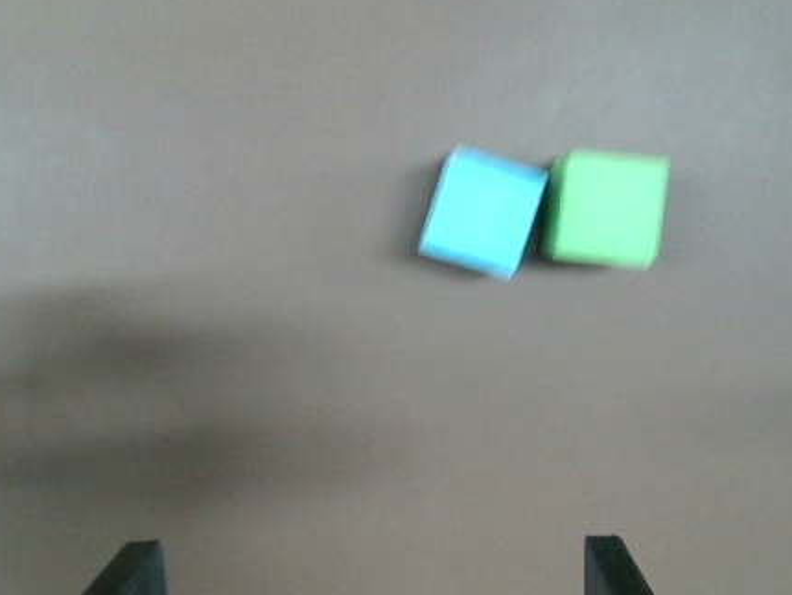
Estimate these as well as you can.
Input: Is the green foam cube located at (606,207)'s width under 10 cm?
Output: Yes
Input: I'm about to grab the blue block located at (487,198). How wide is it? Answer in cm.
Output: About 6.1 cm
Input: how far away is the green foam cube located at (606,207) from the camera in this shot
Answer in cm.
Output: About 42.2 cm
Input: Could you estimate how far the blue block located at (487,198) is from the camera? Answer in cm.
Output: About 42.2 cm
